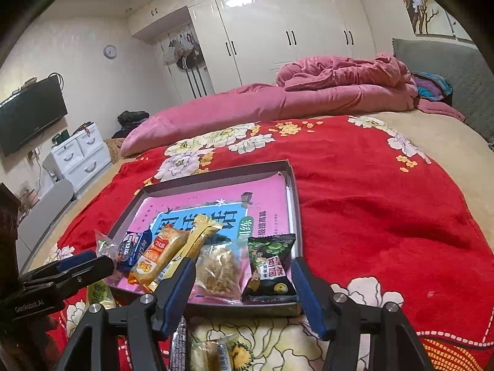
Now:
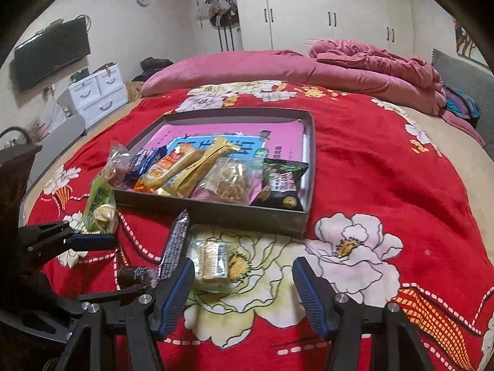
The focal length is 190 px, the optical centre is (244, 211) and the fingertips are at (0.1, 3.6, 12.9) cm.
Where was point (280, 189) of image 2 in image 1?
[269, 277]
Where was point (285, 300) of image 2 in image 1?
out of view
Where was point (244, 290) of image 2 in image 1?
out of view
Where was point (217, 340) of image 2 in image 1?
out of view
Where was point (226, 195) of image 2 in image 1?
[217, 290]
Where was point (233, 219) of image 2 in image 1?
[229, 311]
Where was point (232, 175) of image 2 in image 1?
[218, 268]
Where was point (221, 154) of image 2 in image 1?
[204, 237]
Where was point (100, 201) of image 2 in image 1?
[98, 295]
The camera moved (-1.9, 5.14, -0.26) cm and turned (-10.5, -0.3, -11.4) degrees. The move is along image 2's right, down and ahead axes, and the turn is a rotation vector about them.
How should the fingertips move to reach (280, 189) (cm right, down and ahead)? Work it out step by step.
Match in image 1: (269, 277)
Lens distortion: small
With the camera's turn undone = (269, 277) rotated by (10.5, 0.3, 11.4) degrees = (259, 244)
Shift in y = 244 − 189 = 55 px
Pixels from centre = 244 − 211 = 33 px
Depth = (focal length × move down − pixels from centre × move ahead) / shift = (190 × 5.14 − 33 × (-0.26)) / 55 = (976.6 − (-8.58)) / 55 = 985.18 / 55 = 17.9 cm
Right of the camera = (x − centre x) × depth / focal length = (280 − 244) × 17.9 / 190 = 3.4 cm
Down from the camera = (y − centre y) × depth / focal length = (189 − 211) × 17.9 / 190 = -2.1 cm
From the fingertips = (right, down, depth) − fingertips = (3.4, -2.1, 17.9) − (0.1, 3.6, 12.9) = (3.3, -5.7, 5.0) cm
Between the fingers? no
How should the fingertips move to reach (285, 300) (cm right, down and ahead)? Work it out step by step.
Match in image 1: out of view, so can't triangulate
Depth ≈ 12.4 cm
Right of the camera ≈ 2.9 cm
Down from the camera ≈ 6.4 cm
From the fingertips = (right, down, depth) − fingertips = (2.9, 6.4, 12.4) − (0.1, 3.6, 12.9) = (2.8, 2.8, -0.5) cm
Between the fingers? no
